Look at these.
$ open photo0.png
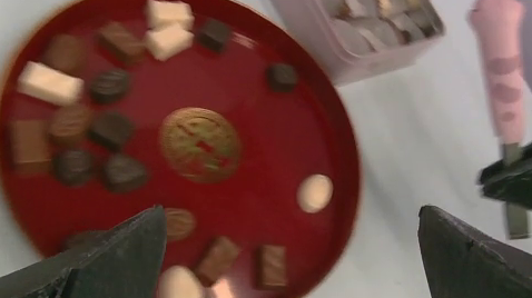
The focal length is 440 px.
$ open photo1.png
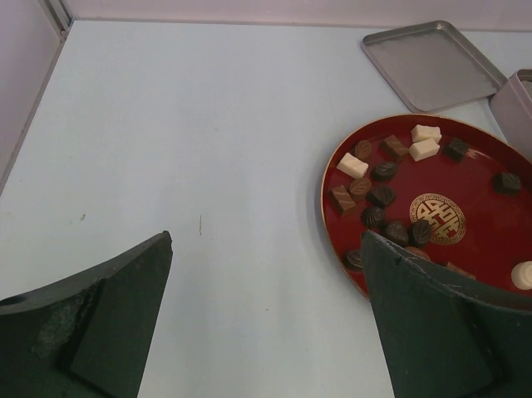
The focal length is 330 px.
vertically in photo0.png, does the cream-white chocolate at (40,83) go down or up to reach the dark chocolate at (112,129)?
down
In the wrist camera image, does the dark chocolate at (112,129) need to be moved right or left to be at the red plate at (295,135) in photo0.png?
right
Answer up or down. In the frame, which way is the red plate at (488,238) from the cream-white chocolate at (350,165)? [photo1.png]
down
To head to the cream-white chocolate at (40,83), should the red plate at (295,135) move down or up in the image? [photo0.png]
up
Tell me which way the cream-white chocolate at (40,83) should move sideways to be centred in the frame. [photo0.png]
right
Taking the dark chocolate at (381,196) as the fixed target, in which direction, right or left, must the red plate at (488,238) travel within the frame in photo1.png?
left
